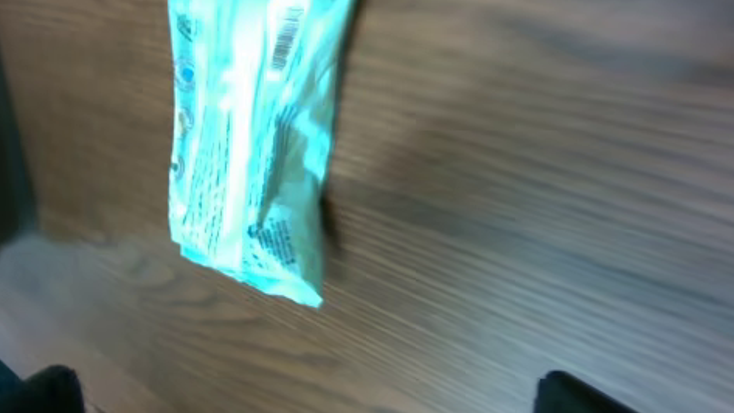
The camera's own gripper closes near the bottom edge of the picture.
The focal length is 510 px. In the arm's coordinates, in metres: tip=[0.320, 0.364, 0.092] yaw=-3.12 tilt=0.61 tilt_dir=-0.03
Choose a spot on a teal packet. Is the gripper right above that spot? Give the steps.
Teal packet: at (263, 2)
Going straight down, the gripper lands at: (483, 218)
Gap right in the picture ≈ -0.076 m
Gap up in the picture ≈ 0.068 m
Picture right, in the arm's axes = (cos(yaw), sin(yaw)) = (cos(-3.12), sin(-3.12)) = (-1.000, -0.022)
Picture up, in the arm's axes = (-sin(yaw), cos(yaw)) = (0.022, -1.000)
Move = gap right × picture right + gap up × picture up = -0.076 × (-1.000, -0.022) + 0.068 × (0.022, -1.000) = (0.077, -0.066) m
Target = tip + move = (0.320, 0.364) + (0.077, -0.066) = (0.397, 0.298) m
Distance to move = √(0.077² + (-0.066)²) = 0.101 m
Lined up (within 0.02 m)? 0.101 ≥ 0.02, so no
